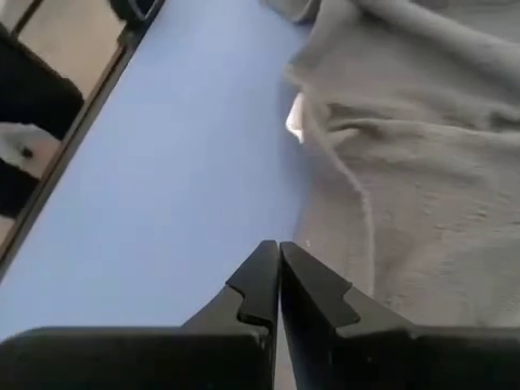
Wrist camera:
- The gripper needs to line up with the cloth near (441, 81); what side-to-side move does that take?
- 13.2 centimeters right
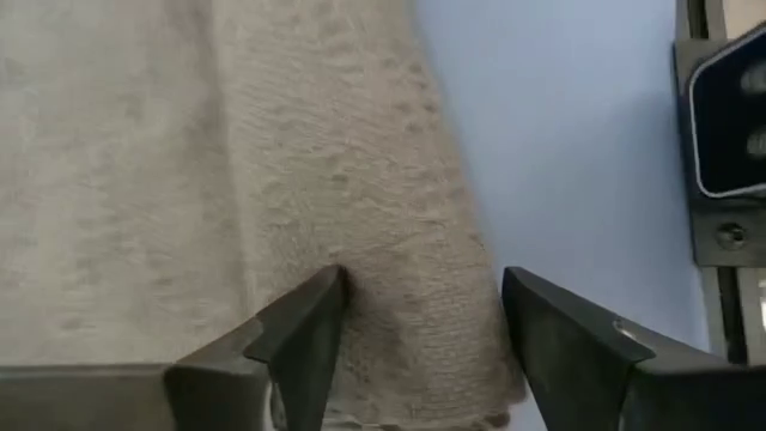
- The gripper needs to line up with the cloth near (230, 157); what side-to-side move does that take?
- 6.1 centimeters left
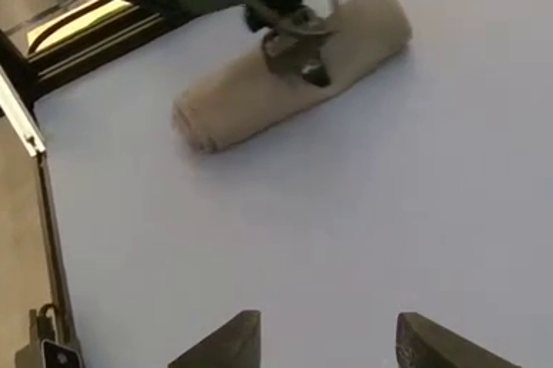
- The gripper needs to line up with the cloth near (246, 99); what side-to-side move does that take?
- 4.9 centimeters left
